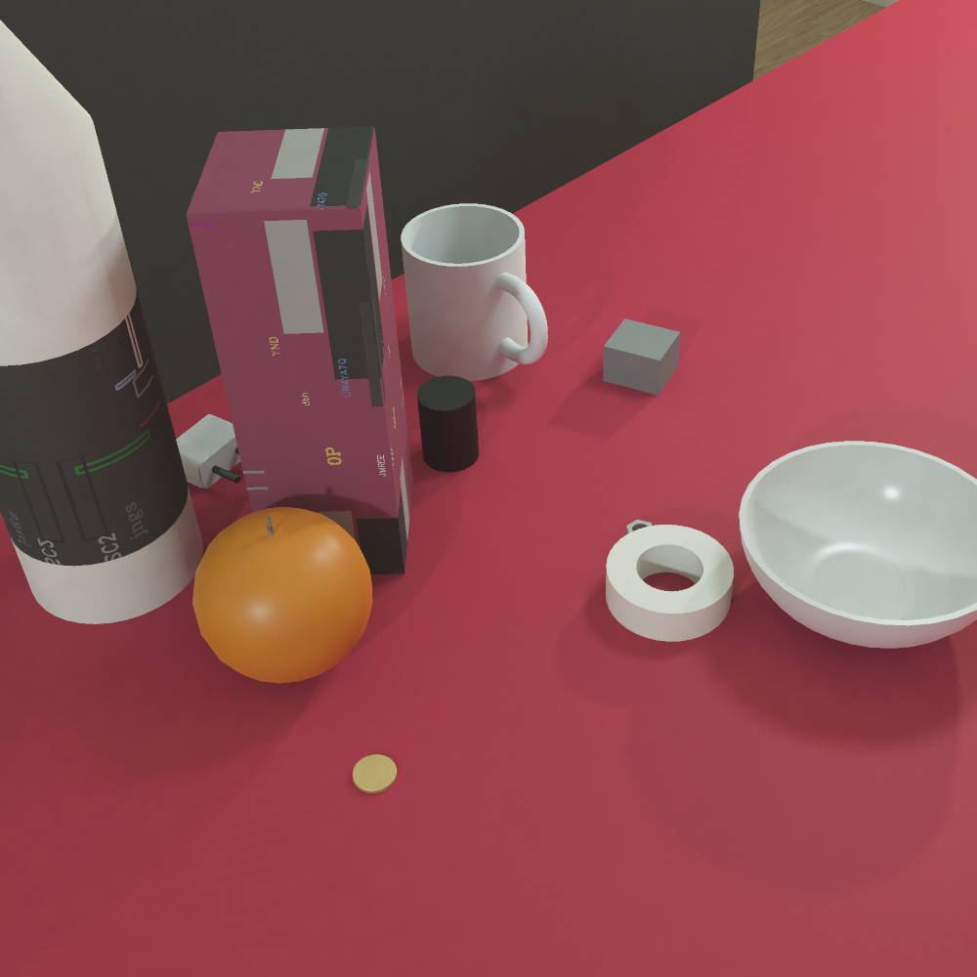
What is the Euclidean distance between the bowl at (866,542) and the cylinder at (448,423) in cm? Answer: Looks like 22.2 cm.
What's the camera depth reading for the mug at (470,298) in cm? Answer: That's 73.0 cm.
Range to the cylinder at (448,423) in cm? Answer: The cylinder at (448,423) sits about 68.3 cm away.
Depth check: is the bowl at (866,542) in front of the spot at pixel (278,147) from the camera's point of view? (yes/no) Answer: no
